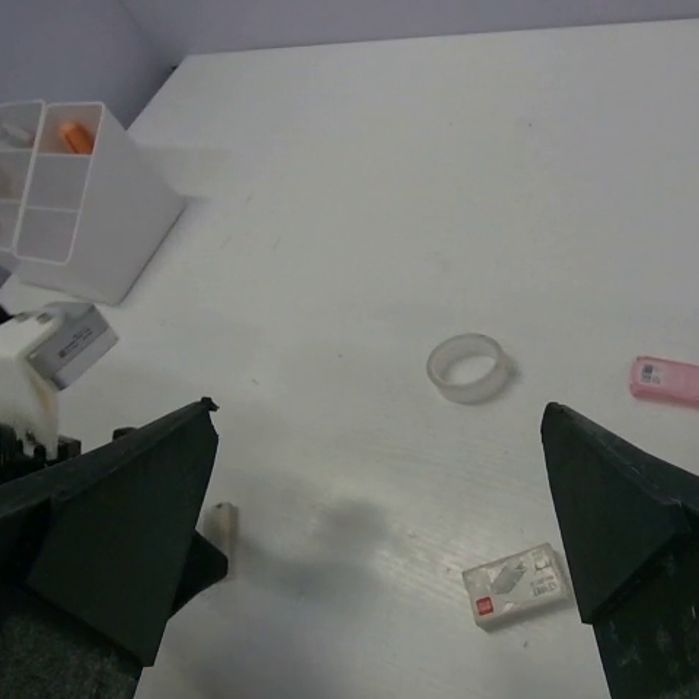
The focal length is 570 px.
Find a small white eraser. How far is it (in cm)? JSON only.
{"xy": [513, 586], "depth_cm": 31.8}
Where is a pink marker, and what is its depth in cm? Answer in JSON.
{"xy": [658, 379], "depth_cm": 34.9}
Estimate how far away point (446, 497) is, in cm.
37.1
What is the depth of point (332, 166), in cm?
59.1
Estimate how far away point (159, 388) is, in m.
0.510
